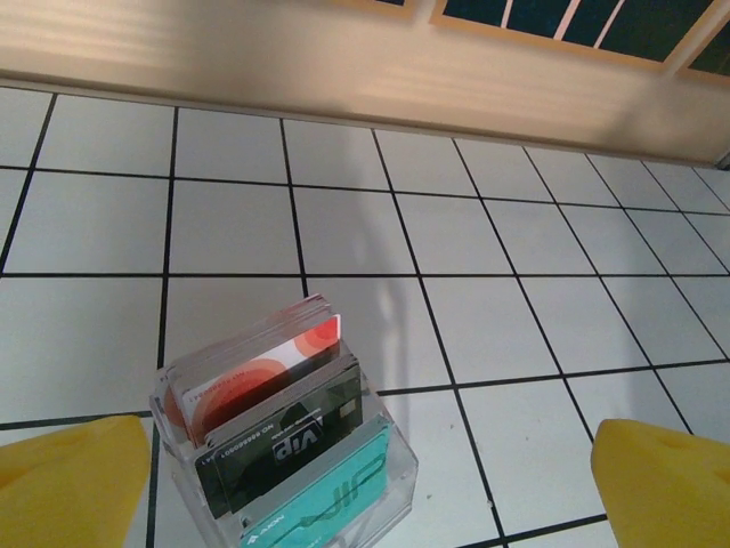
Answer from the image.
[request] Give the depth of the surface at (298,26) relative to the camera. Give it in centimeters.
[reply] 43.0 cm
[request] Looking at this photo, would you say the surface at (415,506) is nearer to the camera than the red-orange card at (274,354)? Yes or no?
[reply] no
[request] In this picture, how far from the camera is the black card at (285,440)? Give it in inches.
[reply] 8.9 in
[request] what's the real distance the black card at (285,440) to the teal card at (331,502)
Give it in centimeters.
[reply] 3.9 cm
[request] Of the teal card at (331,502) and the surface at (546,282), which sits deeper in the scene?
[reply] the surface at (546,282)
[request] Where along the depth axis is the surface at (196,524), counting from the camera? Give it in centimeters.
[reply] 23.5 cm
